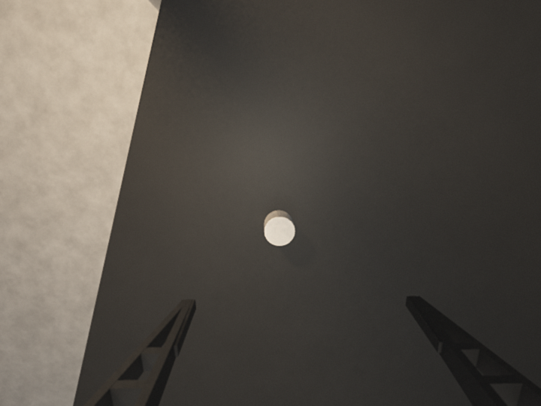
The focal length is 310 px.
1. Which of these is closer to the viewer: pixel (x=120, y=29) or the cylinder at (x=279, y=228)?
cylinder at (x=279, y=228)
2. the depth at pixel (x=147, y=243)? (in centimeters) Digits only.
31.7
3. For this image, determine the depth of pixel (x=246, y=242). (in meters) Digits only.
0.320
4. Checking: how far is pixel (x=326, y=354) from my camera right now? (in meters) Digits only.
0.356
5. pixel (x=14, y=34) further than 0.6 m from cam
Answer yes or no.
Yes
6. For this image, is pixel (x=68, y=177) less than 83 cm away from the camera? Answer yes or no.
No
